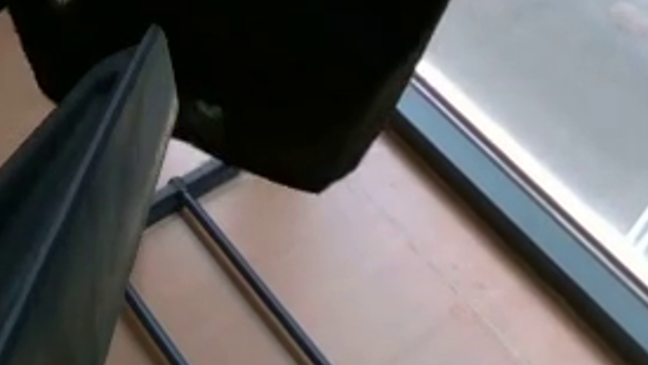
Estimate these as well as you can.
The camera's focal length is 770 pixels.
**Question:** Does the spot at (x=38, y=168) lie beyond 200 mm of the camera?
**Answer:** No

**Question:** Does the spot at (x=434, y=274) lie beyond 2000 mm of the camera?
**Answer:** No

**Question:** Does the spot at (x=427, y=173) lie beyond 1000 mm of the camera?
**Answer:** Yes

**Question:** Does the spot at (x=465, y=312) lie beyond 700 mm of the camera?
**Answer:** Yes

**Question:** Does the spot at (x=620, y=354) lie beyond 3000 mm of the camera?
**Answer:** No

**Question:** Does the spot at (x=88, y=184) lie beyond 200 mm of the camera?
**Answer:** No

